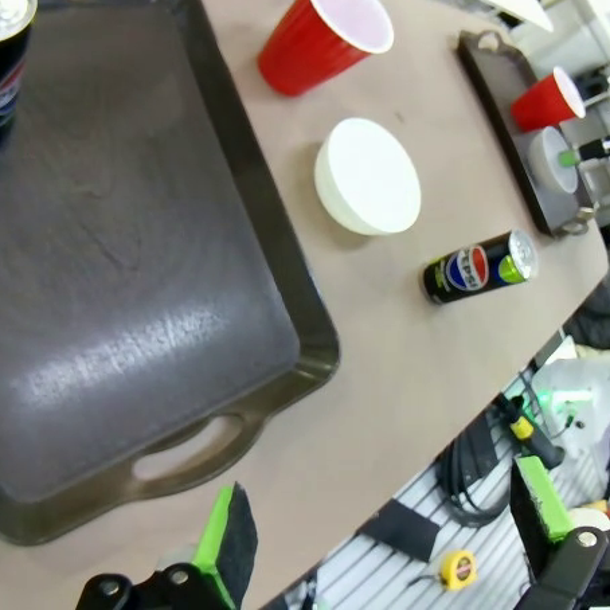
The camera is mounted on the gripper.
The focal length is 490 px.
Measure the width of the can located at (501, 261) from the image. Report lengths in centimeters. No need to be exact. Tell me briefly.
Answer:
I'd estimate 5 cm.
